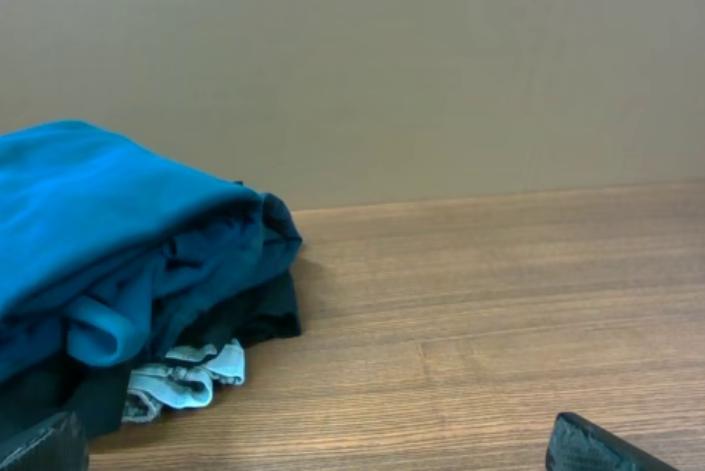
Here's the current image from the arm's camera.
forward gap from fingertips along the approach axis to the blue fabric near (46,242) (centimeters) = 15.8
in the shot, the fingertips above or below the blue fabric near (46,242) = below
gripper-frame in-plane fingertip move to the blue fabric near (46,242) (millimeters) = 144 to the left and 26 down
